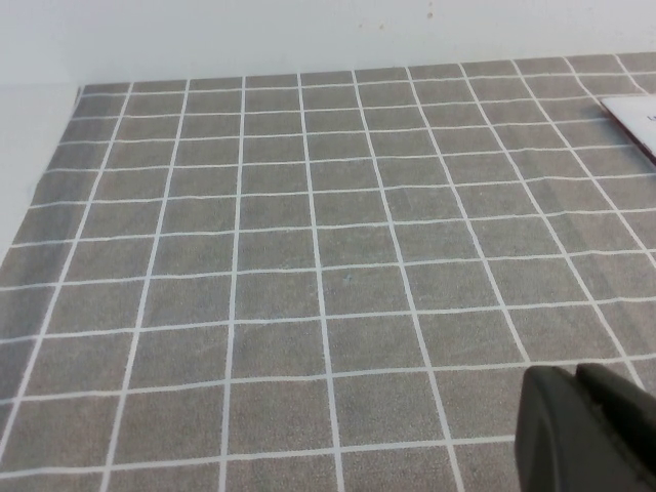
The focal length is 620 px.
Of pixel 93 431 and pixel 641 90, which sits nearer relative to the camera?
pixel 93 431

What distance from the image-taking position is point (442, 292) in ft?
1.173

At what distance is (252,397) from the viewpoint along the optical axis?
30.1 centimetres

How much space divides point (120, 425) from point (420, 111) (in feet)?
1.215

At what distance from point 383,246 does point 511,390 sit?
126mm

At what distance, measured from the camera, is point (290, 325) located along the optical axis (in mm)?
338

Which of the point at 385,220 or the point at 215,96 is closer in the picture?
the point at 385,220

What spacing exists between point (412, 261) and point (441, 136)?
0.165m

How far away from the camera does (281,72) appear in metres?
0.607

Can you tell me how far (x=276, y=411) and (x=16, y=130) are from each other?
367mm

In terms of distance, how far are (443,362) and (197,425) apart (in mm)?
126

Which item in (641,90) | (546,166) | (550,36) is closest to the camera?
(546,166)

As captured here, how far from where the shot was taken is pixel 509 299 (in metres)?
0.352

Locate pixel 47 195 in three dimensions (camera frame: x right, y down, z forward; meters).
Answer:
(-0.196, -0.042, 0.440)

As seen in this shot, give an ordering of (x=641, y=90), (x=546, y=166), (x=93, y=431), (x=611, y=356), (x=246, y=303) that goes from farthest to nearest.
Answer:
(x=641, y=90)
(x=546, y=166)
(x=246, y=303)
(x=611, y=356)
(x=93, y=431)

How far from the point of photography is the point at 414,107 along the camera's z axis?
1.793ft

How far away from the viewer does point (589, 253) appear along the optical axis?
38.2cm

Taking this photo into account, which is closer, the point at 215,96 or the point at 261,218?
the point at 261,218

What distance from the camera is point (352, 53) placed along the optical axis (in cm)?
60.3

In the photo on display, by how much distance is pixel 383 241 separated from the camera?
0.396 meters

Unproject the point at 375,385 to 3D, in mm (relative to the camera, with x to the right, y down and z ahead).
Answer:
(25, 65, 307)

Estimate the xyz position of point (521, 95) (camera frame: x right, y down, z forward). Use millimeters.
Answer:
(176, -143, 559)

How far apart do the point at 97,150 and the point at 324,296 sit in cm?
24.7
